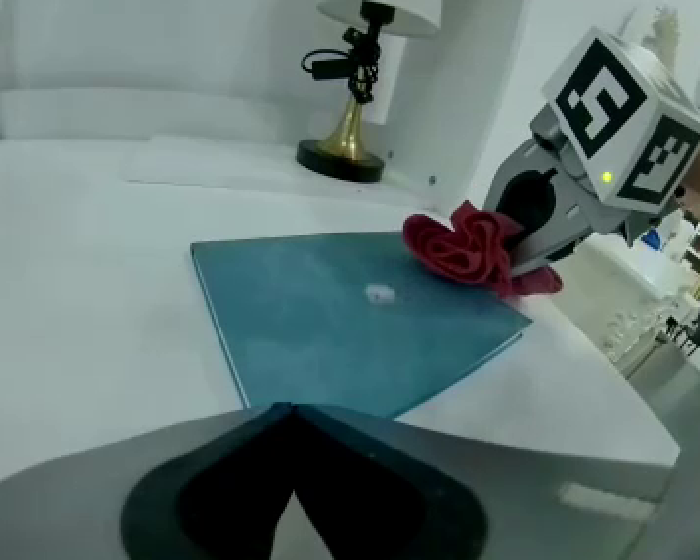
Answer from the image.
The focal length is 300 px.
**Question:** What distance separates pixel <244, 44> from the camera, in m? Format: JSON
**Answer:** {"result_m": 0.367}

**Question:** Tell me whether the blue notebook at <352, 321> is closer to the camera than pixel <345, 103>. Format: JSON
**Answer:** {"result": true}

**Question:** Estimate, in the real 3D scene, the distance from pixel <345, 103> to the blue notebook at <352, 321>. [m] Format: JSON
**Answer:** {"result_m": 0.458}

